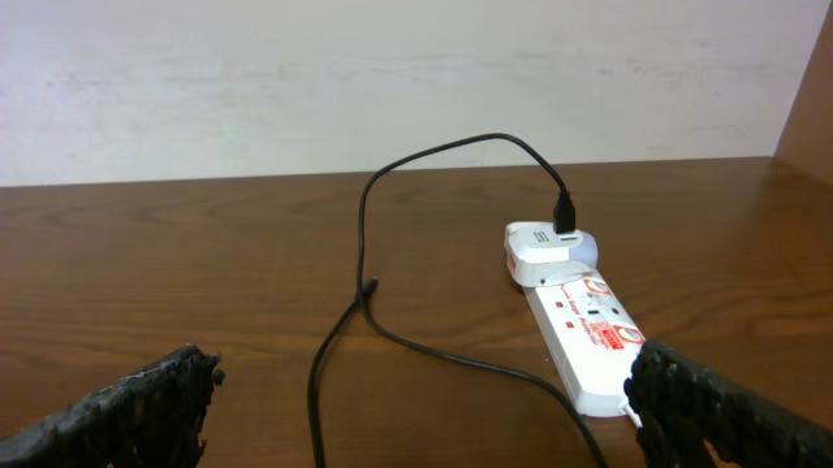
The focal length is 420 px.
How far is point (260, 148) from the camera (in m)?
0.602
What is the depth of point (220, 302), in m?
0.384
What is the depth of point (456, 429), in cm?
27.0
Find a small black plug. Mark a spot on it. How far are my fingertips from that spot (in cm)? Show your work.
Where the fingertips would meet: at (411, 387), depth ≈ 9.5 cm
Small black plug: at (565, 209), depth ≈ 34.3 cm
Ahead = object depth − fingertip depth = 34.3 − 9.5 = 24.8 cm
Right of the fingertips ≈ 12.4 cm
Down from the fingertips ≈ -5.3 cm
Distance = √(ahead² + right² + down²) = √(24.8² + 12.4² + (-5.3)²) = 28.2 cm
